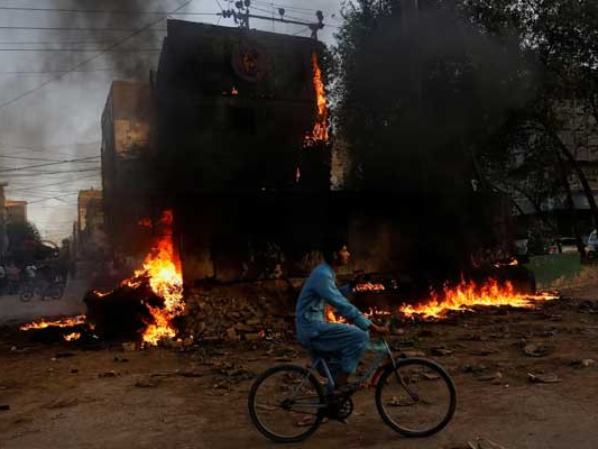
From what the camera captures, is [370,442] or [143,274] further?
[143,274]

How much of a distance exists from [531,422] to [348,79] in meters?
20.5

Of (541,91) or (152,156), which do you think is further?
(541,91)

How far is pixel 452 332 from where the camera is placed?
454 inches

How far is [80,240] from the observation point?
64.0 metres

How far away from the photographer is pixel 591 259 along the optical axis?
88.5 ft

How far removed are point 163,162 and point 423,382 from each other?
45.7 ft

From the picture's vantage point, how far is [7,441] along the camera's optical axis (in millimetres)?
5890

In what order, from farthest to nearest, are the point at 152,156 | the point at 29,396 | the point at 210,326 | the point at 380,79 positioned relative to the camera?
the point at 380,79, the point at 152,156, the point at 210,326, the point at 29,396

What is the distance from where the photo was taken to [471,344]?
1024 centimetres

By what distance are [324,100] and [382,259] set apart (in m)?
7.47

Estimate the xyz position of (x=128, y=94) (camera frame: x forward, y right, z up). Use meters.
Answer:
(34.90, -10.86, 8.25)

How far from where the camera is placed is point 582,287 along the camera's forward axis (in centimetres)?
1996

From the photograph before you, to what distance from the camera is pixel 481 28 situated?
2197 cm

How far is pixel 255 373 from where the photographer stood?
8686mm

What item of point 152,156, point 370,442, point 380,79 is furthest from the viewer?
point 380,79

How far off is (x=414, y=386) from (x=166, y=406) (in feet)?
11.4

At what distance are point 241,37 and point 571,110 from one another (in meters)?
17.9

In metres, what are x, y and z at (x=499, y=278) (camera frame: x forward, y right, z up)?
(16.53, 5.99, -1.62)

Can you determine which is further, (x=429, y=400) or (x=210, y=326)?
(x=210, y=326)

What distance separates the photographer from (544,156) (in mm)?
26623

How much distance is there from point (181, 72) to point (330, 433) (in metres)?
15.0

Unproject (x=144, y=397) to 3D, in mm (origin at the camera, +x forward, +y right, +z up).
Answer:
(7492, -2116, -2367)
